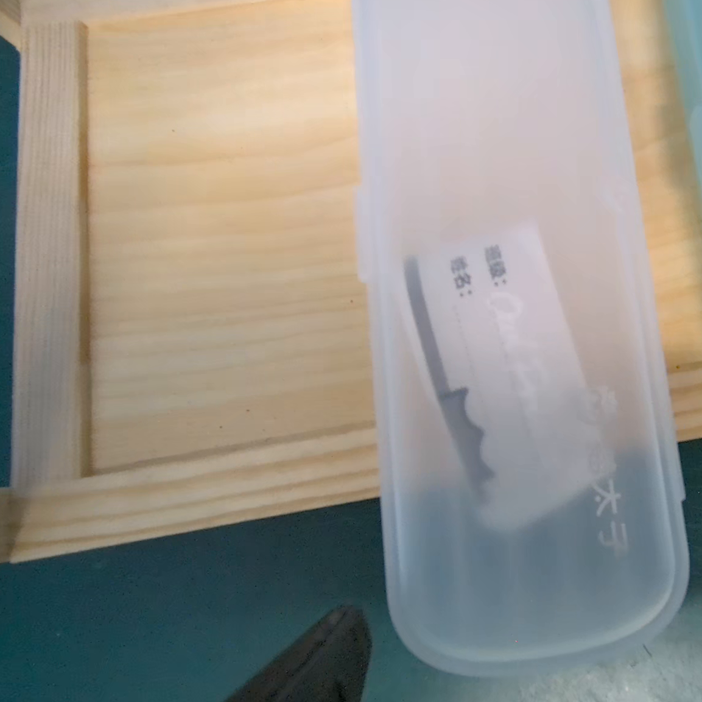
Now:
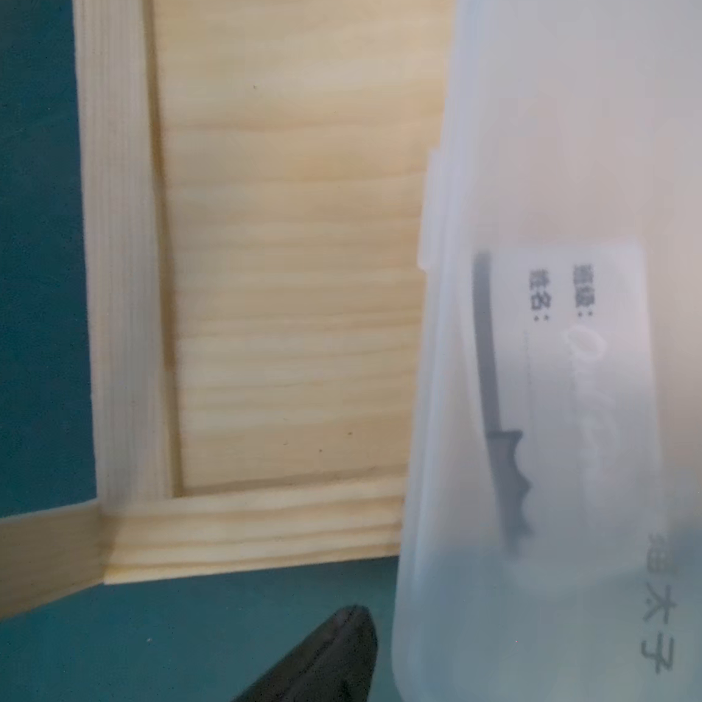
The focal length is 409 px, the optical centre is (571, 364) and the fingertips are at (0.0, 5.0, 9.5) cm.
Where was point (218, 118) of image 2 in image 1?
[140, 156]
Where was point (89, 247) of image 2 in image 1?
[18, 263]
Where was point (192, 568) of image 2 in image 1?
[96, 540]
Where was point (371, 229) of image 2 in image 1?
[273, 238]
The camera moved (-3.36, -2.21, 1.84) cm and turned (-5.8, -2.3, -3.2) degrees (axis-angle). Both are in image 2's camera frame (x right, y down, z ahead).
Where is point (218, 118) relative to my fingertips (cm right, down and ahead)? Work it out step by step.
In image 1: (140, 156)
Lens distortion: small
Corrected for the turn = (140, 156) rotated by (5.8, 2.3, 3.2) degrees = (162, 86)
Disparity in x = 162 - 218 = -56 px
Pixels from centre = 162 - 571 = -409 px
Depth = (focal length · move right - pixels from centre · move ahead) / disparity = (409 · (-3.36) - (-409) · 1.84) / (-56) = (-1374.24 - (-752.56)) / (-56) = -621.68 / (-56) = 11.1 cm
Right of the camera ≈ -9.6 cm
Down from the camera ≈ -6.3 cm
Offset = (right, down, depth) - fingertips = (-9.6, -6.3, 11.1) - (0.0, 5.0, 9.5) = (-9.6, -11.3, 1.6) cm
If I closed now, would that point be between the fingertips? no
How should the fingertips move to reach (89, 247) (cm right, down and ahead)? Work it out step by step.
In image 1: (18, 263)
Lens distortion: small
Corrected for the turn = (18, 263) rotated by (5.8, 2.3, 3.2) degrees = (52, 194)
Disparity in y = 194 - 247 = -53 px
Pixels from centre = 194 - 364 = -170 px
Depth = (focal length · move down - pixels from centre · move ahead) / disparity = (409 · (-2.21) - (-170) · 1.84) / (-53) = (-903.89 - (-312.8)) / (-53) = -591.09 / (-53) = 11.2 cm
Right of the camera = (x - centre x) · depth / focal length = (89 - 571) · 11.2 / 409 = -13.2 cm
Down from the camera = (y - centre y) · depth / focal length = (247 - 364) · 11.2 / 409 = -3.2 cm
Offset = (right, down, depth) - fingertips = (-13.2, -3.2, 11.2) - (0.0, 5.0, 9.5) = (-13.2, -8.2, 1.7) cm
If I closed now, would that point be between the fingertips? no
